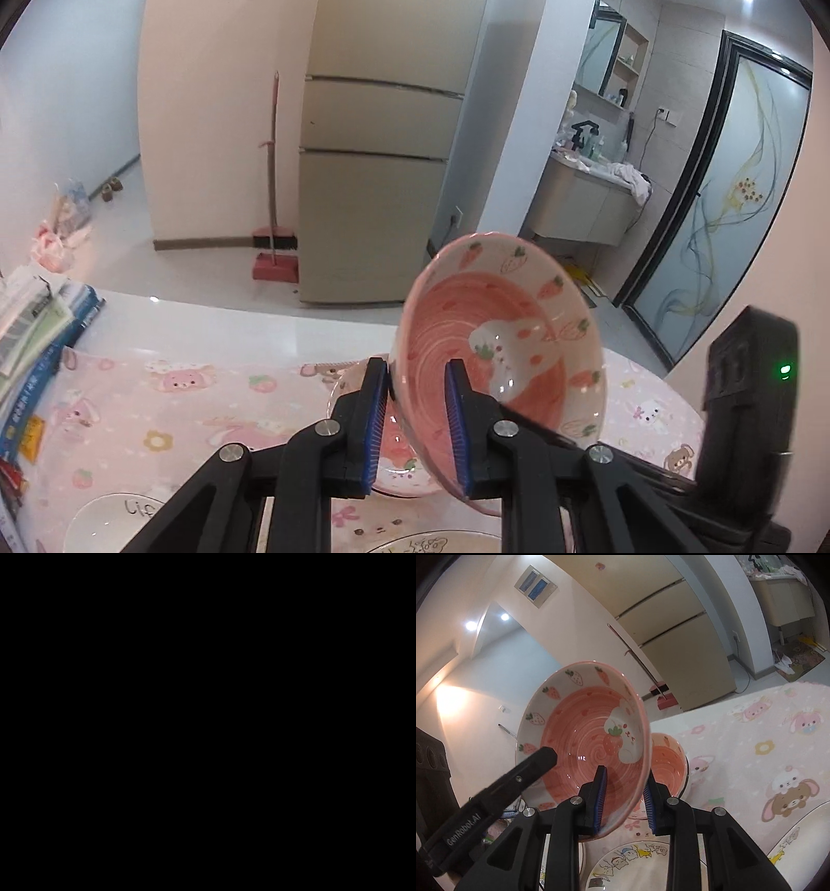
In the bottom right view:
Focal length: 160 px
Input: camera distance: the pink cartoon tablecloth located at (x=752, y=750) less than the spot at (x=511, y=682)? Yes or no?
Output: yes
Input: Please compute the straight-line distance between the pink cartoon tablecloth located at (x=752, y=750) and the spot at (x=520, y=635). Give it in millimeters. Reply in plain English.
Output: Measured point to point, the pink cartoon tablecloth located at (x=752, y=750) and the spot at (x=520, y=635) are 3852 mm apart.
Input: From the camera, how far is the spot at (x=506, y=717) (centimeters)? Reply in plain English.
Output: The distance between the lens and the spot at (x=506, y=717) is 198.8 cm.
